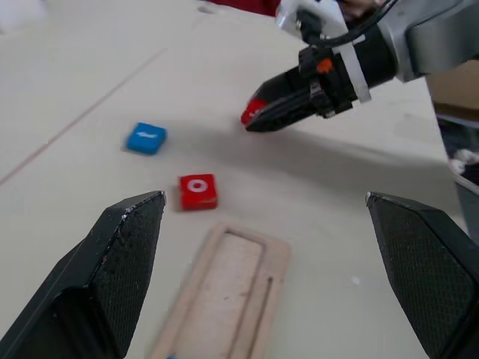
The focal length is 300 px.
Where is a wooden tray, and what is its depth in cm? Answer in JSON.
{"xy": [220, 319], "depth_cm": 17.7}
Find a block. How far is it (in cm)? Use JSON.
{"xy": [147, 137], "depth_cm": 27.3}
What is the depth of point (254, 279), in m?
0.197
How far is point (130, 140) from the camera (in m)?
0.270
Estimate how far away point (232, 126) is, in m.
0.311
